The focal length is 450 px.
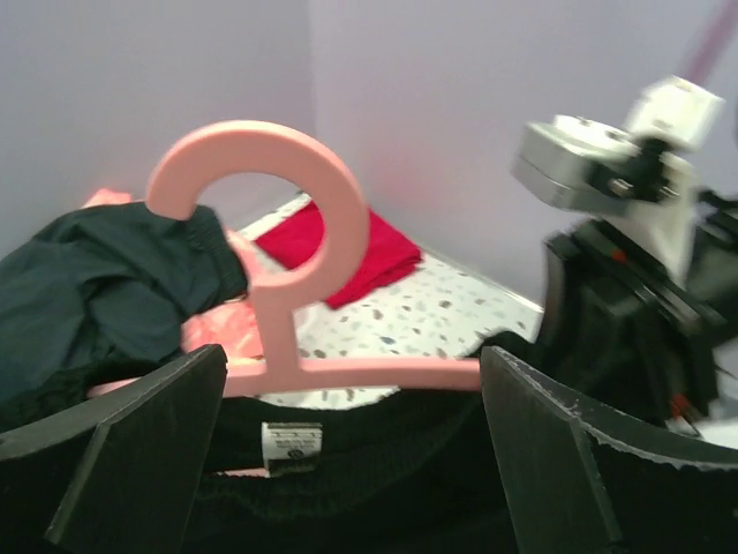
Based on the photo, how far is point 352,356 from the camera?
655 mm

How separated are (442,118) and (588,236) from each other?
1.911 feet

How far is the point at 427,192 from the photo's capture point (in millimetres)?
833

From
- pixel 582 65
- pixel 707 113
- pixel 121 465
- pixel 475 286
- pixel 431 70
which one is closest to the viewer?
pixel 121 465

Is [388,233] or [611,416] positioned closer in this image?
[611,416]

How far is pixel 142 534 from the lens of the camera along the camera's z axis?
94 millimetres

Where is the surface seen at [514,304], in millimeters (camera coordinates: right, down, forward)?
(230, 39, 746)

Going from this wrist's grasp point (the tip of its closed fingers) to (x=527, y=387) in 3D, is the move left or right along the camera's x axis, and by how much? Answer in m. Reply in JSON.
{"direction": "right", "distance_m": 0.043}

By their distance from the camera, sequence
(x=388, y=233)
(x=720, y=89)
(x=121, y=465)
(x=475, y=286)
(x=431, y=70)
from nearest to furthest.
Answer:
(x=121, y=465), (x=720, y=89), (x=431, y=70), (x=475, y=286), (x=388, y=233)

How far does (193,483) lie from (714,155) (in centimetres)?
63.5

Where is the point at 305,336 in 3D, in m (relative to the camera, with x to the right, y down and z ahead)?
(-0.108, 0.084, 0.679)

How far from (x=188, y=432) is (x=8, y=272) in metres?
0.602

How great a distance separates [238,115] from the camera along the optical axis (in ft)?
2.529

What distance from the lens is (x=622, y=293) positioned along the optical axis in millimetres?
182

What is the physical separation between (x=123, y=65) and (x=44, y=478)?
2.226 feet

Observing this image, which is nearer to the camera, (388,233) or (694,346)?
(694,346)

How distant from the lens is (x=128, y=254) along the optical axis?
583 millimetres

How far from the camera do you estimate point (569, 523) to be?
0.267 feet

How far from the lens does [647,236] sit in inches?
6.81

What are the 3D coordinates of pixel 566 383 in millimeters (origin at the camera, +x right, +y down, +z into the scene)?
(92, 50, 217)

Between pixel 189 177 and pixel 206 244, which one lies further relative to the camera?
pixel 206 244

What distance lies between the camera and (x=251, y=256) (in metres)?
0.623

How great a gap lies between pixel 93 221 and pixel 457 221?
1.883 feet

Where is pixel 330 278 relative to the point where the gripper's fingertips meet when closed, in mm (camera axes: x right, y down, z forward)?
(-10, -25, 26)

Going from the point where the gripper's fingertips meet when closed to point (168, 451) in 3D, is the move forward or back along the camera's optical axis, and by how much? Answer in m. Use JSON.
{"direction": "back", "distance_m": 0.043}

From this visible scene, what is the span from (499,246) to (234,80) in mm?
527

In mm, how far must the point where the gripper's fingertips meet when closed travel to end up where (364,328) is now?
550
